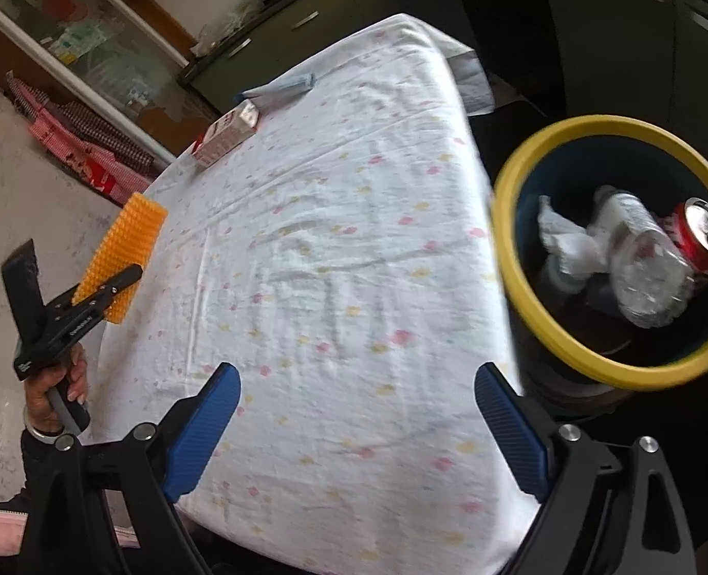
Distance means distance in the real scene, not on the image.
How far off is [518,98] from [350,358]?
1.362m

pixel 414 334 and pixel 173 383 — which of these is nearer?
pixel 414 334

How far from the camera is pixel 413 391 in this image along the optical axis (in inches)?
5.92

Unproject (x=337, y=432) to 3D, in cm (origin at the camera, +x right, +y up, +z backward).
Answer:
(-0.9, -8.0, -16.1)

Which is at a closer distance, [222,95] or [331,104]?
[331,104]

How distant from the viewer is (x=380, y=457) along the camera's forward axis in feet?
0.472

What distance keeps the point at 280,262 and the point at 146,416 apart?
23.1 cm

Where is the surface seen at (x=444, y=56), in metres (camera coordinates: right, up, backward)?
(0.135, 0.344, -0.363)

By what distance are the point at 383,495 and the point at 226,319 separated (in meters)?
0.183

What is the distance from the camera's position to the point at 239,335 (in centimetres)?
23.2

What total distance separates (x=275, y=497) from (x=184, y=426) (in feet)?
0.412

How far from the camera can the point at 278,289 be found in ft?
0.751

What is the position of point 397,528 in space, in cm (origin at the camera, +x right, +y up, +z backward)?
(2.1, -12.0, -12.2)

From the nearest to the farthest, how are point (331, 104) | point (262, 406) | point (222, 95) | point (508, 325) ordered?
point (508, 325), point (262, 406), point (331, 104), point (222, 95)

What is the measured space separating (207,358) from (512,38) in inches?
48.11

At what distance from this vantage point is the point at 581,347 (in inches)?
5.85

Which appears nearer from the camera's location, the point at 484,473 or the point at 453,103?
the point at 484,473

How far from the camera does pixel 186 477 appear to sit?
66mm

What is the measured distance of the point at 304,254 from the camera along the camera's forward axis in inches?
9.00

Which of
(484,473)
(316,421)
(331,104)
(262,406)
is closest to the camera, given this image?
(484,473)

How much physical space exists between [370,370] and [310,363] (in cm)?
4.2

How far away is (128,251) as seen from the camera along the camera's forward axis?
27.1 cm

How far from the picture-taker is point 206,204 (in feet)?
1.205
